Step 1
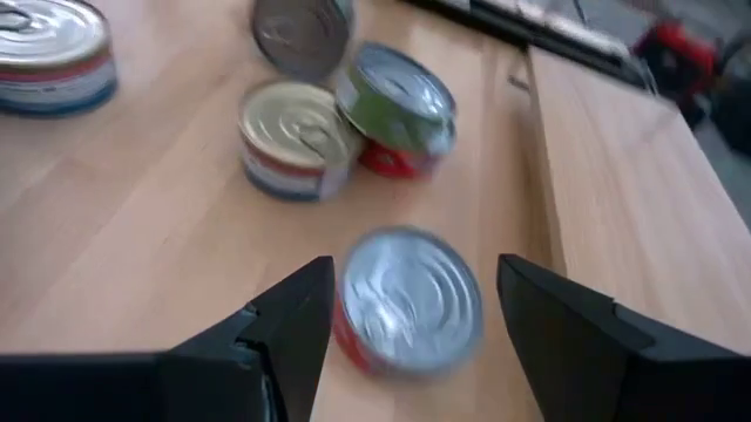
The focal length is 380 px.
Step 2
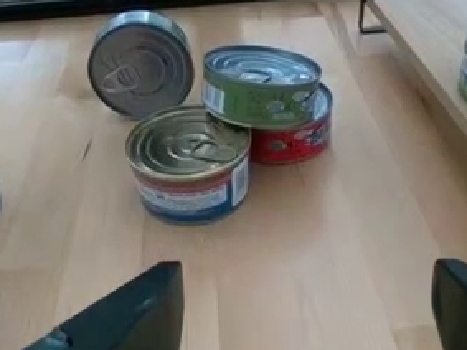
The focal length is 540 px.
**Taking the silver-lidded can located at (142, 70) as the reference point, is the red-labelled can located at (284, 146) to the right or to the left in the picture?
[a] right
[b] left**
a

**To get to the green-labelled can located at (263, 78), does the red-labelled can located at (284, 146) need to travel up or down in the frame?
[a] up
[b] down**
a

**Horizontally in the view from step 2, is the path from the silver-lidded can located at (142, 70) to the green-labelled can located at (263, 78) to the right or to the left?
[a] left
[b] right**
b

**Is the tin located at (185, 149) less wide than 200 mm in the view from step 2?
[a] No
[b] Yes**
b

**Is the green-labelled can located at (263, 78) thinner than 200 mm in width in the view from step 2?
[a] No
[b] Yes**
b

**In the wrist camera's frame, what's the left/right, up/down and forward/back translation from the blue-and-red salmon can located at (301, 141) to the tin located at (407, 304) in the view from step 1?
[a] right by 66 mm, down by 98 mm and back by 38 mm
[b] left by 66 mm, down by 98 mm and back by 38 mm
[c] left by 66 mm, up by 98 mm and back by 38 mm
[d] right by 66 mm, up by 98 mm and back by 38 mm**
a

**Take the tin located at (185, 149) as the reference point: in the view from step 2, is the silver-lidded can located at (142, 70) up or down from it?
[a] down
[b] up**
b

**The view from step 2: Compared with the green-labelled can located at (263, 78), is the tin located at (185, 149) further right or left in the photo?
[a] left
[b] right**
a

